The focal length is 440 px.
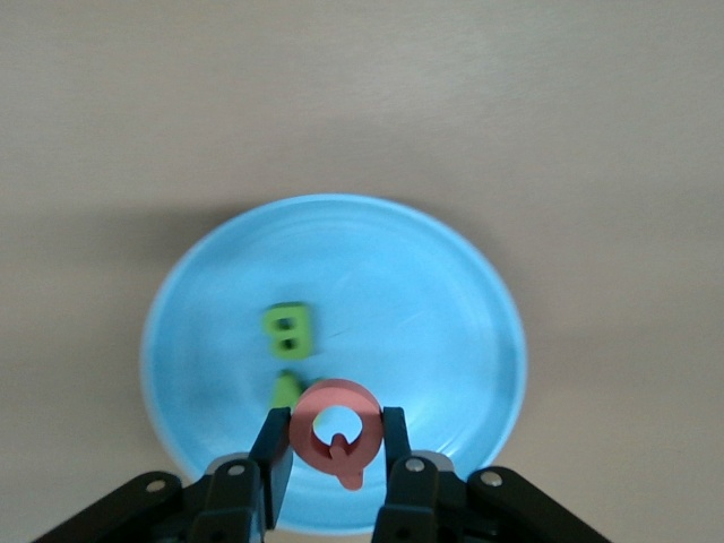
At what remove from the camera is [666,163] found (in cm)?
22.4

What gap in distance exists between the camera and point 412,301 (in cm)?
23.9

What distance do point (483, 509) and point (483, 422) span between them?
0.15 metres

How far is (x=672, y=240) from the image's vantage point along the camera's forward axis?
23.5 centimetres

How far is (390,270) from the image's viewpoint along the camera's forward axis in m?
0.23

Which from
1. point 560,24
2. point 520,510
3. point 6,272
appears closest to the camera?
point 520,510

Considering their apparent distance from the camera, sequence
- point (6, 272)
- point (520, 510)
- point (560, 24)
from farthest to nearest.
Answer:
1. point (6, 272)
2. point (560, 24)
3. point (520, 510)

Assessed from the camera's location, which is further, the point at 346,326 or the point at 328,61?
the point at 346,326

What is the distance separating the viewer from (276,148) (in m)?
0.22

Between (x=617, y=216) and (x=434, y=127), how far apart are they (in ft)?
0.36

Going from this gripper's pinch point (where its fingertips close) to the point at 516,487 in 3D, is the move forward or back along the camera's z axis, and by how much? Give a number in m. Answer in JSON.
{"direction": "back", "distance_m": 0.058}

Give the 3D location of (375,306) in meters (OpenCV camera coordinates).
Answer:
(0.006, 0.018, 0.240)

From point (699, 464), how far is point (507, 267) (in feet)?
0.61

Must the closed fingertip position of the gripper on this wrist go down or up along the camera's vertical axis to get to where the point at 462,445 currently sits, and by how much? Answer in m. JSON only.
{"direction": "down", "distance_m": 0.040}

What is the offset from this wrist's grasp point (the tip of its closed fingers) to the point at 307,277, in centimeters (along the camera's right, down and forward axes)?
(-2.0, -5.7, 7.2)

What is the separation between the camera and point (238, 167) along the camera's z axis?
22.1cm

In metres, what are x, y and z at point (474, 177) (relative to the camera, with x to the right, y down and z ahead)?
(0.057, -0.049, 0.225)

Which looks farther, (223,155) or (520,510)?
(223,155)

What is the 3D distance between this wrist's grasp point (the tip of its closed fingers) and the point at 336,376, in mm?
88

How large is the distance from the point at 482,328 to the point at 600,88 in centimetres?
13.4

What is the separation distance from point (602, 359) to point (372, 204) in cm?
16.6

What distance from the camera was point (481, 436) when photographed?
246 millimetres

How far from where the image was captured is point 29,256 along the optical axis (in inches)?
9.09

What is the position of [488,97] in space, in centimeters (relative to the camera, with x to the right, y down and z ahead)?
(6.1, -8.6, 21.4)

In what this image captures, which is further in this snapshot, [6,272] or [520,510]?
[6,272]

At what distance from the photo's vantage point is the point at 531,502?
0.10 metres

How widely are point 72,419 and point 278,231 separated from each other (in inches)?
6.79
